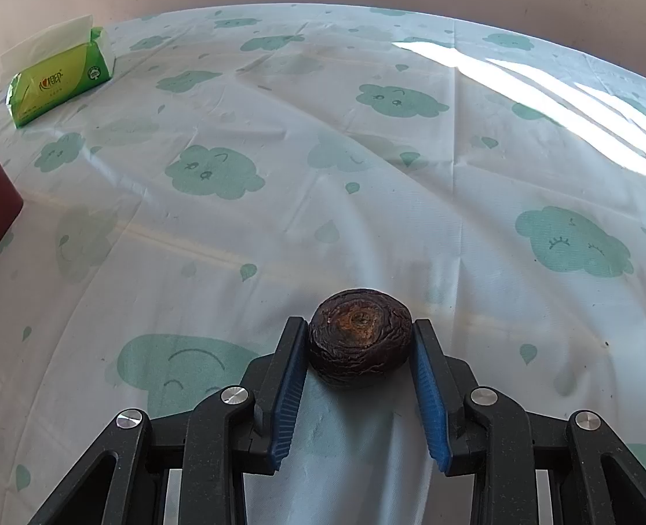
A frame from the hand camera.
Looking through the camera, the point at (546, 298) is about 0.130 metres away.
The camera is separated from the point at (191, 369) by 0.126 metres.
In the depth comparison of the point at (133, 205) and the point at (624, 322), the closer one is the point at (624, 322).
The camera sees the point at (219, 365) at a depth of 0.126 metres.
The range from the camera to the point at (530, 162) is 0.184 metres.
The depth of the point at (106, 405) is 0.116 metres.
